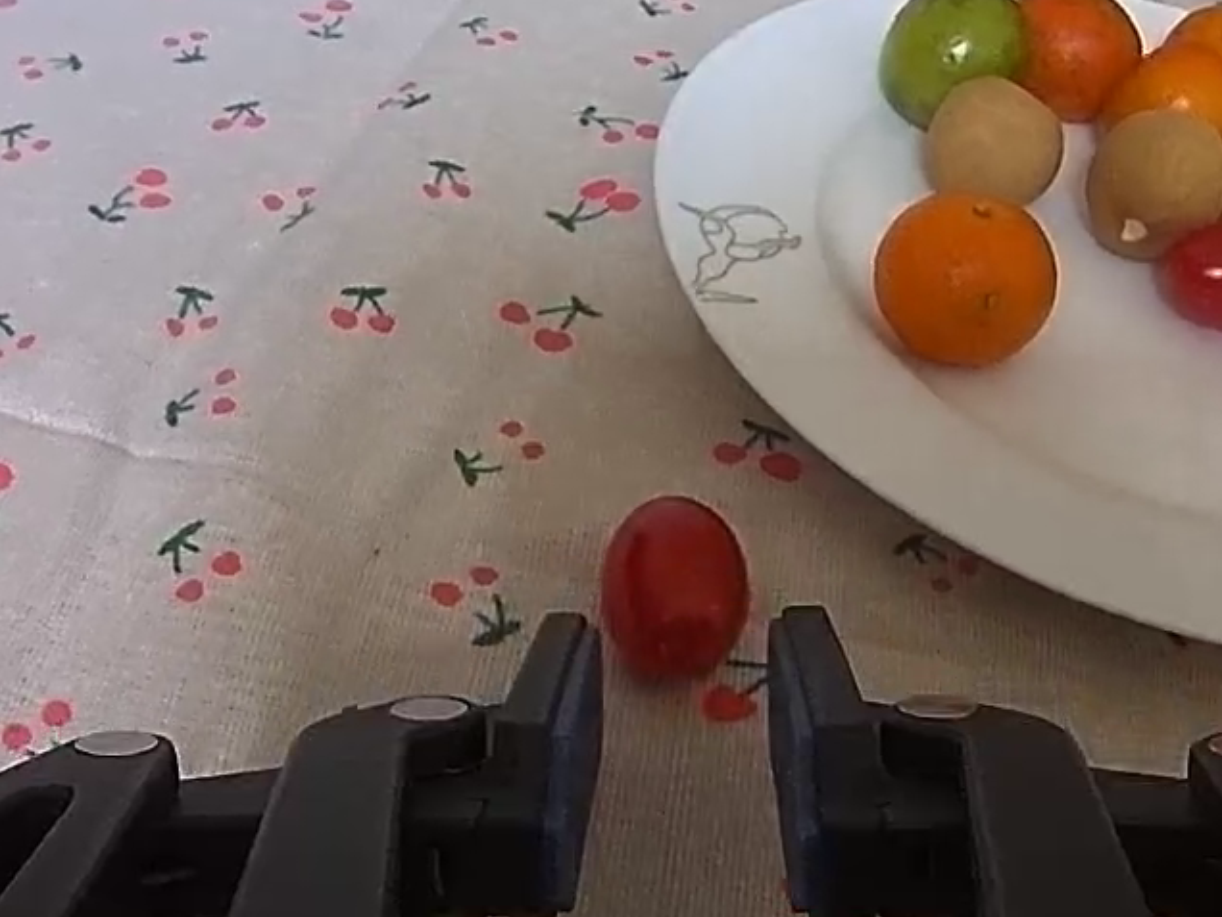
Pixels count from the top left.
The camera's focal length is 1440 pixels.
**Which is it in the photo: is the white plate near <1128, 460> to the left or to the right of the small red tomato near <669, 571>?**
right

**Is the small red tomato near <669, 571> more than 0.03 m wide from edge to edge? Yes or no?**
no

